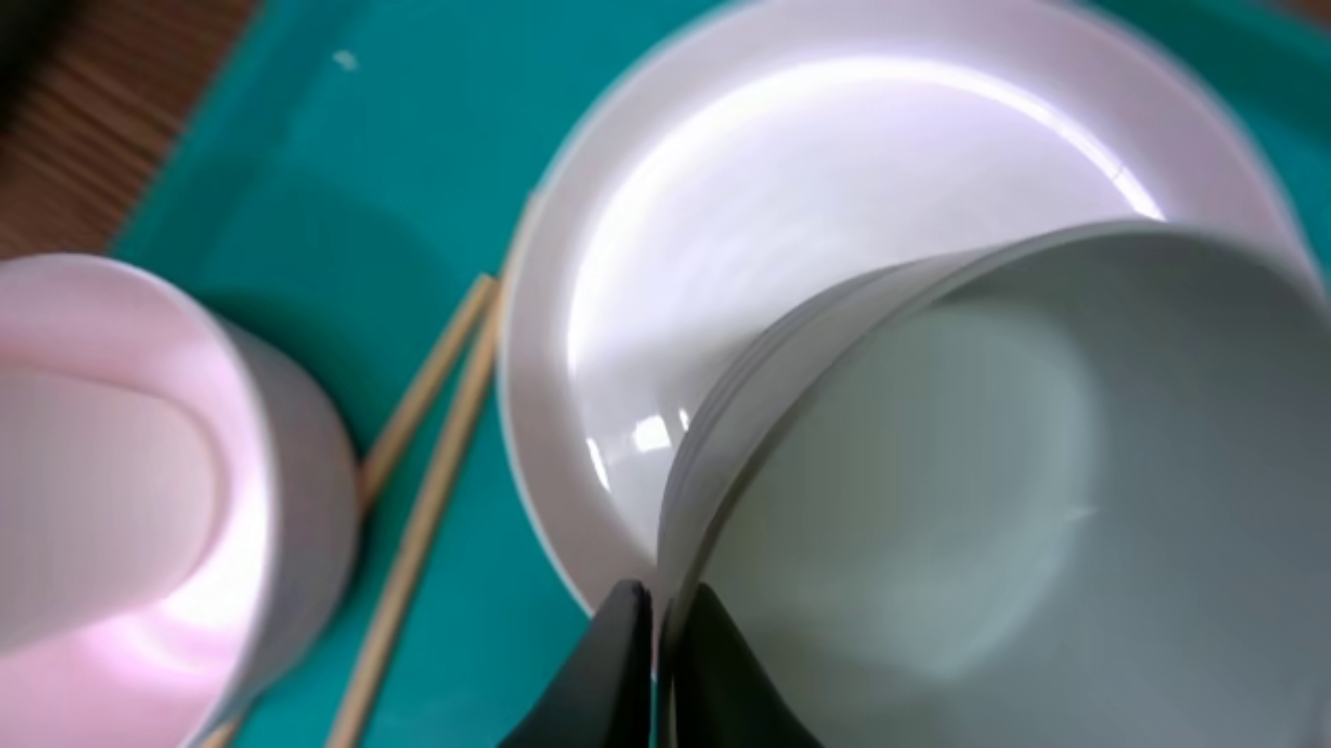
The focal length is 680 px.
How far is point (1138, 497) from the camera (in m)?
0.116
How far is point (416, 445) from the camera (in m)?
0.188
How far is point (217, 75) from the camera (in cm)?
20.4
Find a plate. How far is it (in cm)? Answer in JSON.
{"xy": [839, 138], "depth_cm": 17.6}
